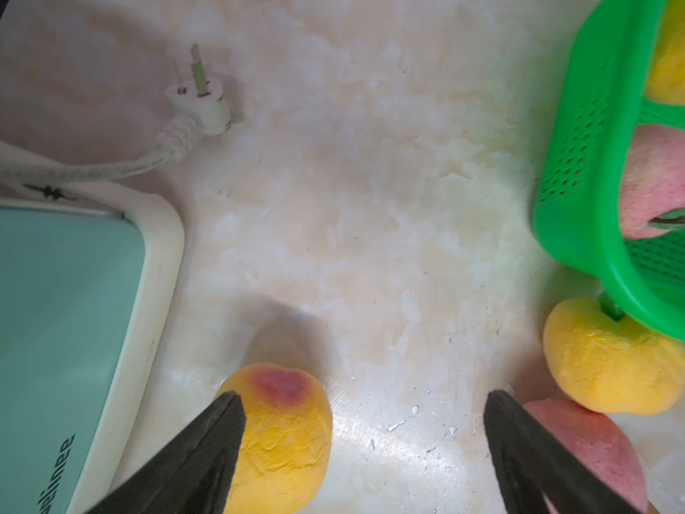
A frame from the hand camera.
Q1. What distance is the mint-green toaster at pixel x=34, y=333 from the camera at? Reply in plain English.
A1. The mint-green toaster at pixel x=34, y=333 sits 13.0 centimeters from the camera.

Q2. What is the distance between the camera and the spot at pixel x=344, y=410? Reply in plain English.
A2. The spot at pixel x=344, y=410 is at a depth of 22.4 centimeters.

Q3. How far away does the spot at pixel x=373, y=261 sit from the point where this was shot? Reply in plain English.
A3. The camera is separated from the spot at pixel x=373, y=261 by 22.0 centimeters.

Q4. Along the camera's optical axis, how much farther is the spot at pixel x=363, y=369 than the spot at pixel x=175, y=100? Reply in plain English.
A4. Taking the spot at pixel x=175, y=100 as the reference, the spot at pixel x=363, y=369 is farther away by 4.5 centimeters.

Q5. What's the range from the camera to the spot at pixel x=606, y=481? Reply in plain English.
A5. The estimated depth of the spot at pixel x=606, y=481 from the camera is 16.2 centimeters.

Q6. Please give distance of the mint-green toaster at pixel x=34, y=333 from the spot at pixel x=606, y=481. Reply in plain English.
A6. The mint-green toaster at pixel x=34, y=333 and the spot at pixel x=606, y=481 sit about 30.1 centimeters from each other.

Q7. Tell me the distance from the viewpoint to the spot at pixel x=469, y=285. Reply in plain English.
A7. The image puts the spot at pixel x=469, y=285 at a depth of 22.4 centimeters.

